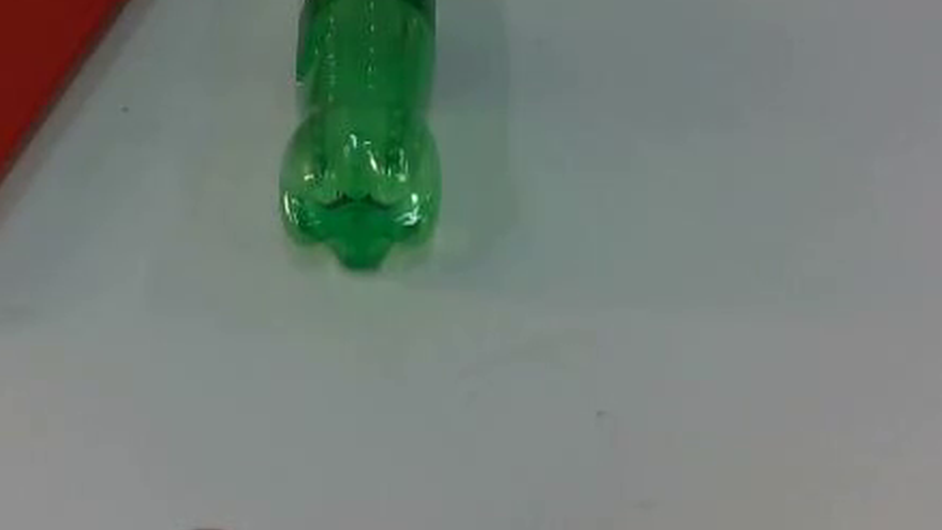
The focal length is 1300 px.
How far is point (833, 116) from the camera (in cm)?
54.7
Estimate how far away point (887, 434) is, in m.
0.45
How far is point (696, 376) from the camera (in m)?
0.47
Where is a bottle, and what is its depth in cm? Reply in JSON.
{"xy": [359, 170], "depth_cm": 47.4}
